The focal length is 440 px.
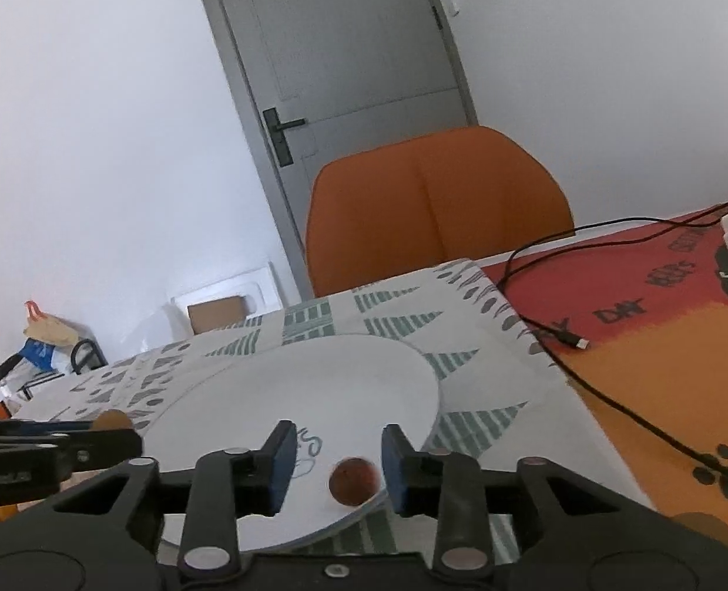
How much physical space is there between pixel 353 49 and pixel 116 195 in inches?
43.73

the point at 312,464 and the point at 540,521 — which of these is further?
the point at 312,464

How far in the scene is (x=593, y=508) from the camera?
0.068 metres

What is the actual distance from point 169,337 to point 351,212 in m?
1.144

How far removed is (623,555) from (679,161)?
860 mm

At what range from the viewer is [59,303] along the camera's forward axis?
66.27 inches

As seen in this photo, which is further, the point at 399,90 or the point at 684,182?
the point at 399,90

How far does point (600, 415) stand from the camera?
0.753 feet

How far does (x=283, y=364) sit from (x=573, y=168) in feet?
3.426

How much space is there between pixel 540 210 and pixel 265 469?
2.376 ft

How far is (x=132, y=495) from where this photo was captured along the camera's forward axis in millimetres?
67

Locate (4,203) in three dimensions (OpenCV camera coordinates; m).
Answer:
(-1.647, -0.468, 1.504)

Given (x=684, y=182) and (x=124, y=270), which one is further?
(x=124, y=270)

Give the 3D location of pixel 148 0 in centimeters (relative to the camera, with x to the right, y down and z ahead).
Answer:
(-84.5, -123.2, 133.2)

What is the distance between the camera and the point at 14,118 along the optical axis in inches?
54.82

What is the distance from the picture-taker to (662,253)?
40.8cm

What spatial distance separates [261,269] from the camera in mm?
1715

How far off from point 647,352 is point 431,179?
0.577m

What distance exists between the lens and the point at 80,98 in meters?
1.426

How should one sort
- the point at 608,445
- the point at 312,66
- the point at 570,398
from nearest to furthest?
the point at 608,445 → the point at 570,398 → the point at 312,66

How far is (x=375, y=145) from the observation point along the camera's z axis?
5.306ft

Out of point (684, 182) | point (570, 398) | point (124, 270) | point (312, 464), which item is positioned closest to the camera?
point (570, 398)

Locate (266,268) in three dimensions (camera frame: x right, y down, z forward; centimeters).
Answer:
(-38.4, -11.0, 171.3)
